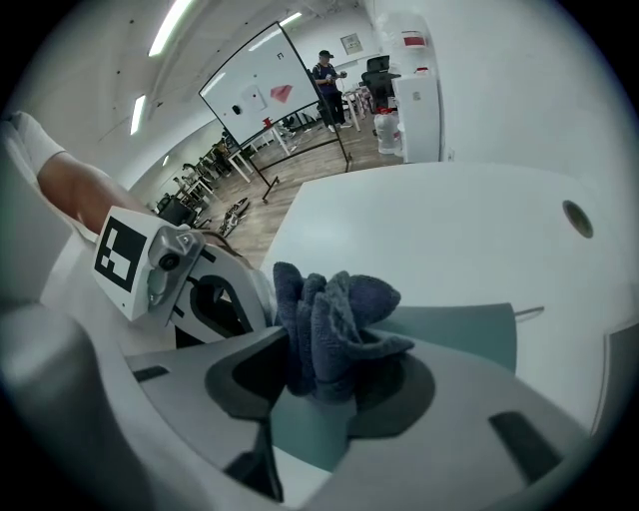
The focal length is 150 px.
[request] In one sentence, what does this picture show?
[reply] It shows a wrist-camera view of a gripper with a bunched-up piece of fabric between its jaws in a bright, office-like room.
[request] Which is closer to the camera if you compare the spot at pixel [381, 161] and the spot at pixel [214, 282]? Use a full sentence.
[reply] Comparing the spot at pixel [381, 161] with the spot at pixel [214, 282], the nearer to the camera is the spot at pixel [214, 282].
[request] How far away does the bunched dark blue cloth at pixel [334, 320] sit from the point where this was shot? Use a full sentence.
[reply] The camera's distance to the bunched dark blue cloth at pixel [334, 320] comes out to 8.4 centimetres.
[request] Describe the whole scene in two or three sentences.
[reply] A gripper holds a crumpled dark blue cloth over a white table, and another device with a black-and-white square marker is beside it on the left, near a person's arm. Behind the table is a bright room with a wood-look floor, a whiteboard on a stand, desks and chairs. A person in dark clothes and a cap stands in the background.
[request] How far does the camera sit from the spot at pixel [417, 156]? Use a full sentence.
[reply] Looking through the camera, the spot at pixel [417, 156] is about 94.6 centimetres away.
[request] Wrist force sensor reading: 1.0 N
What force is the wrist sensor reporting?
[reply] 1.0 N
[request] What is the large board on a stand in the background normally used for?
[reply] It is used for writing or drawing notes that can be wiped off.
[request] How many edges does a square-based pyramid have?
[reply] Eight edges
